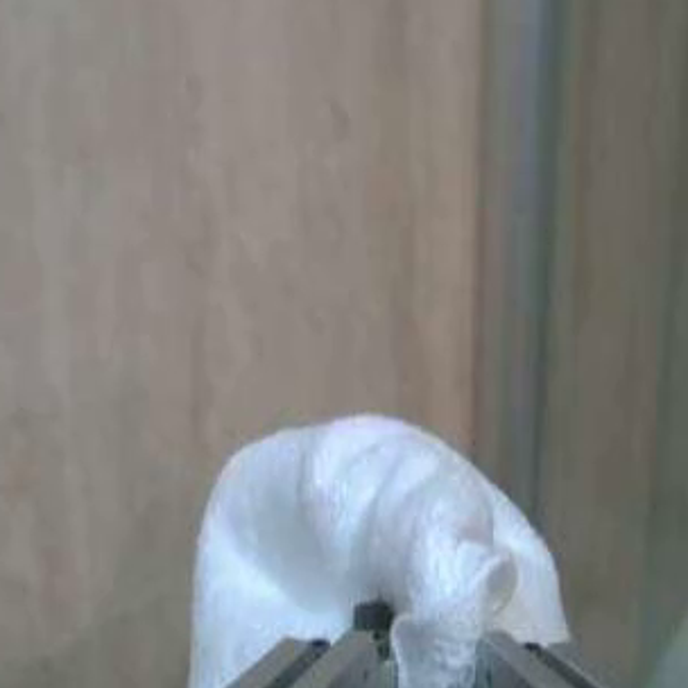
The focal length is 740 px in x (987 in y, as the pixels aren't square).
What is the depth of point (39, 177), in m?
0.290
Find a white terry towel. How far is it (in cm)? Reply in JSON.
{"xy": [333, 517], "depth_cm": 20.7}
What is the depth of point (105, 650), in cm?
34.4
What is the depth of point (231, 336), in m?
0.375
